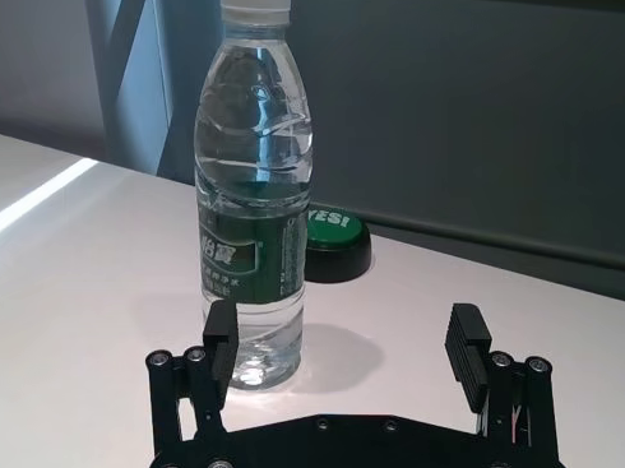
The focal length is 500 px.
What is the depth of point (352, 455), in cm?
10.6
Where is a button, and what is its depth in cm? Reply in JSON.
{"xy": [334, 242], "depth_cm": 41.1}
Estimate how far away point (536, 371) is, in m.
0.142
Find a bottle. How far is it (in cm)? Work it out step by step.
Pixel: (253, 197)
Edge pixels: (195, 182), (310, 182)
Size in the image = 310 − 195 = 115 px
Actual size ≈ 5.8 cm
Depth = focal length × actual size / size in the image = 500 × 5.8 / 115 = 25.2 cm
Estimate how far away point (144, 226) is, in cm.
48.2
